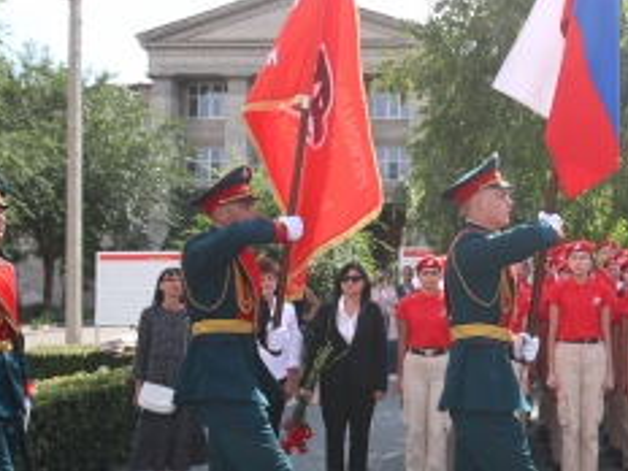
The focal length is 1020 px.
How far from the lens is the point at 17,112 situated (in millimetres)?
46509

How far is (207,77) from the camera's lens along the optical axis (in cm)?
5835

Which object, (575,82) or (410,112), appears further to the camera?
(410,112)

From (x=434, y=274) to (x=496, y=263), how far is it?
3462 mm

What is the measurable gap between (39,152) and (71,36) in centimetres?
1946

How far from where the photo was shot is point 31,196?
37038mm

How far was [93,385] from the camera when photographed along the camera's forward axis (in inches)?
390

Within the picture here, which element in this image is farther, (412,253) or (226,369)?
(412,253)

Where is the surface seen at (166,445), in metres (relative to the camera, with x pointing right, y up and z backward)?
(-1.16, -1.68, -8.43)

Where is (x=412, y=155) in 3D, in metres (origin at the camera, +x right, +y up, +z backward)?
(1.79, 1.43, -18.22)

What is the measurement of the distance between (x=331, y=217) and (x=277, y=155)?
0.48 m

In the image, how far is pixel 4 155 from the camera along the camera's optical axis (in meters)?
32.0

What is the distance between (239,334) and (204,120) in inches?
2152

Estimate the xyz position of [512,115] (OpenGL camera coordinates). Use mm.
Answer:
(3252, 1970, -16435)

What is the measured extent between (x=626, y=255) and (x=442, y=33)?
8603 mm

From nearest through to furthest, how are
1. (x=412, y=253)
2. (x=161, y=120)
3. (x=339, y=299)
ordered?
(x=339, y=299) < (x=412, y=253) < (x=161, y=120)

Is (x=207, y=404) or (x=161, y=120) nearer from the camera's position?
(x=207, y=404)

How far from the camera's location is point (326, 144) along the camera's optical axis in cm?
551

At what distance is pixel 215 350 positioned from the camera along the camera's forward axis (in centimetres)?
512

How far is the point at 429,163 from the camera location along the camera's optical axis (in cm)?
1753

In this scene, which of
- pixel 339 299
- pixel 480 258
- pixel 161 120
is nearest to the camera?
pixel 480 258

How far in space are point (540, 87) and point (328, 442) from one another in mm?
4209

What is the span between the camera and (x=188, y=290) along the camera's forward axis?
5244 millimetres
